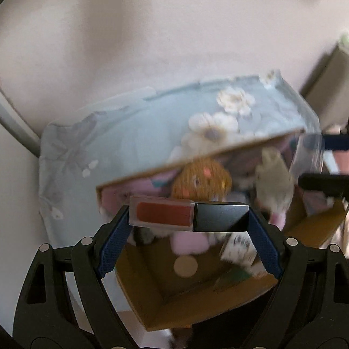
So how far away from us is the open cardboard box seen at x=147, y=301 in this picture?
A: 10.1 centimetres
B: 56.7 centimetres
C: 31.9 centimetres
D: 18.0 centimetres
D
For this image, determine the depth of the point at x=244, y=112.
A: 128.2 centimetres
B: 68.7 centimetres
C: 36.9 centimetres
C
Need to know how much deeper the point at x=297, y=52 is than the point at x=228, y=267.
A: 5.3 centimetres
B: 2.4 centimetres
A
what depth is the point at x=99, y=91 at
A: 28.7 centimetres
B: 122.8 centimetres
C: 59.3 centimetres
A
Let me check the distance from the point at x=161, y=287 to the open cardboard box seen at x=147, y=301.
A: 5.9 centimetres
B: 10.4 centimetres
A
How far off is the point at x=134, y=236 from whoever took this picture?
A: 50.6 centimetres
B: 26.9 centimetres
B
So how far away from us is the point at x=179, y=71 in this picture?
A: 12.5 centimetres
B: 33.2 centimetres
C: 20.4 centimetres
B
